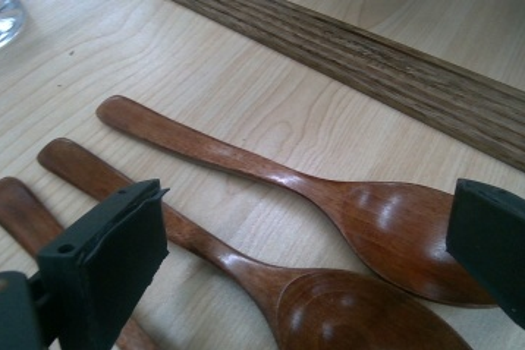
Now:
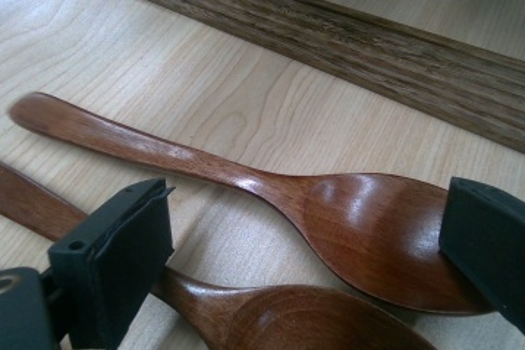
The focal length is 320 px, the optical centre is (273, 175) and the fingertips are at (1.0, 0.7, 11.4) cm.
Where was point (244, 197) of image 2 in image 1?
[290, 195]
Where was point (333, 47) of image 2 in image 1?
[370, 71]
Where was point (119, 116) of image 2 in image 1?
[180, 116]
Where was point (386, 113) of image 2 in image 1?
[414, 132]
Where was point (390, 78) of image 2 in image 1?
[420, 102]
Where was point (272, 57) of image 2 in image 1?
[315, 76]
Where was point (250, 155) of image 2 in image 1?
[295, 160]
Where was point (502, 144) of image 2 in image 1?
[515, 167]
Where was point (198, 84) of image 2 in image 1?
[250, 94]
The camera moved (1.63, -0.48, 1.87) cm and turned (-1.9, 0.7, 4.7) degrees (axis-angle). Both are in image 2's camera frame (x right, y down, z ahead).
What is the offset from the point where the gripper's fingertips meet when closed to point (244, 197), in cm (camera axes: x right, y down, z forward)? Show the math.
Match in image 1: (290, 195)
Lens distortion: small
Without the rotation = (290, 195) rotated by (1.9, -0.7, -4.7) degrees = (287, 183)
Disparity in x = 287 - 244 = 43 px
Pixels from centre = 287 - 273 = 14 px
Depth = (focal length * move right - pixels from centre * move ahead) / disparity = (320 * 1.63 - 14 * 1.87) / 43 = (521.6 - 26.18) / 43 = 495.42 / 43 = 11.5 cm
Right of the camera = (x - centre x) * depth / focal length = (244 - 273) * 11.5 / 320 = -1.0 cm
Down from the camera = (y - centre y) * depth / focal length = (197 - 175) * 11.5 / 320 = 0.8 cm
Offset = (right, down, depth) - fingertips = (-1.0, 0.8, 11.5) - (1.0, 0.7, 11.4) = (-2.0, 0.1, 0.1) cm
Between the fingers? yes
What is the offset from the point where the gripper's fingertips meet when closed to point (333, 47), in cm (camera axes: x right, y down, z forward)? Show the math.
Match in image 1: (370, 71)
Lens distortion: small
Without the rotation = (370, 71) rotated by (1.9, -0.7, -4.7) degrees = (358, 52)
Disparity in x = 358 - 333 = 25 px
Pixels from centre = 358 - 273 = 85 px
Depth = (focal length * move right - pixels from centre * move ahead) / disparity = (320 * 1.63 - 85 * 1.87) / 25 = (521.6 - 158.95) / 25 = 362.65 / 25 = 14.5 cm
Right of the camera = (x - centre x) * depth / focal length = (333 - 273) * 14.5 / 320 = 2.7 cm
Down from the camera = (y - centre y) * depth / focal length = (47 - 175) * 14.5 / 320 = -5.8 cm
Offset = (right, down, depth) - fingertips = (2.7, -5.8, 14.5) - (1.0, 0.7, 11.4) = (1.7, -6.5, 3.1) cm
Between the fingers? no
